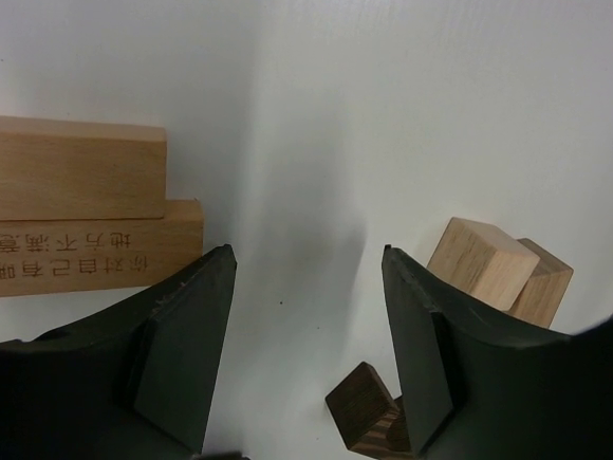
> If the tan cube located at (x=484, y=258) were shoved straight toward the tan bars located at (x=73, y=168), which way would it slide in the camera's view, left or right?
left
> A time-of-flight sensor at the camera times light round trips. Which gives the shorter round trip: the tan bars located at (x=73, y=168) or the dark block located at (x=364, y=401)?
the tan bars
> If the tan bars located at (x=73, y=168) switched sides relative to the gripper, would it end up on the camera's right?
yes
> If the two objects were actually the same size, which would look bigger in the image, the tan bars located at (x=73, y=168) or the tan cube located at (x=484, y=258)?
the tan bars
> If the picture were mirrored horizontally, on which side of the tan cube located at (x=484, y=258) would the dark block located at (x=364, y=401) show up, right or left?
right
